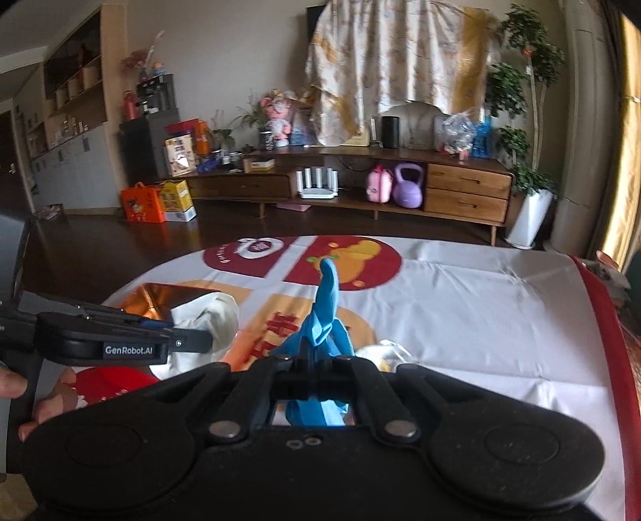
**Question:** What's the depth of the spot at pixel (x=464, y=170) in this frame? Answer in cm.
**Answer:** about 144.9 cm

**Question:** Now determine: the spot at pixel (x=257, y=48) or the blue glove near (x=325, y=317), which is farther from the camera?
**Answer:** the spot at pixel (x=257, y=48)

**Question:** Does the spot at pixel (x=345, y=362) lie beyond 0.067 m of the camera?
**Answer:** yes

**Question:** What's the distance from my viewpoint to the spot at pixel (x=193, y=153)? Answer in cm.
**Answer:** about 220.6 cm

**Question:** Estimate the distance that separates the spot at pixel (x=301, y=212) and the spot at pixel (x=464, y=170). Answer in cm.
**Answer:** about 116.4 cm

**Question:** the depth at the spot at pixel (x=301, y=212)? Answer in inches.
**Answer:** about 83.7 in

